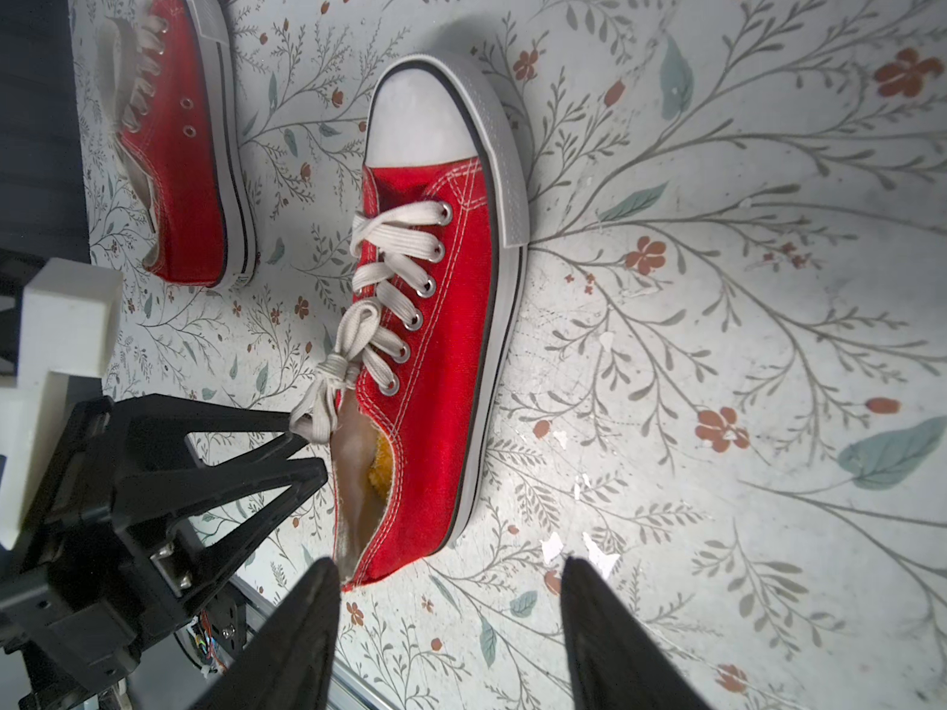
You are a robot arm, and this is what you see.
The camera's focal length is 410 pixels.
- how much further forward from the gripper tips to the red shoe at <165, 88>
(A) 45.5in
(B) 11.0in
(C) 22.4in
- (B)
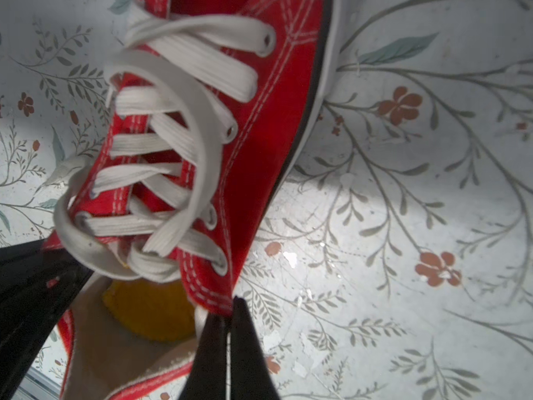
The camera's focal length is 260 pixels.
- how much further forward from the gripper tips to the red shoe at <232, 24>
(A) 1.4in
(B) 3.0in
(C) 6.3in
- (A)
